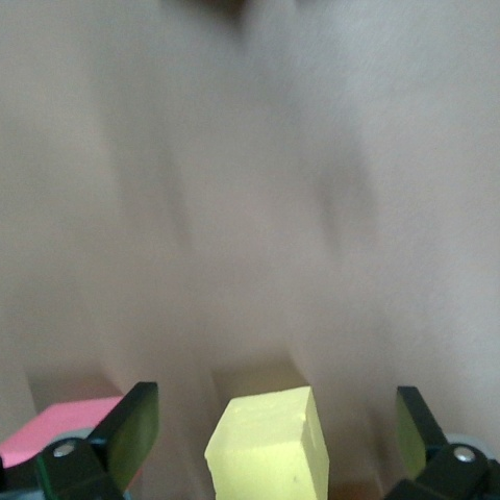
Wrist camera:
Would cropping away the right half of the photo leave the pink block at [65, 417] in it?
=> yes
If the image were rotated 90 degrees counterclockwise, would the pink block at [65, 417] be below or above the yellow block at [266, 453]?
=> below
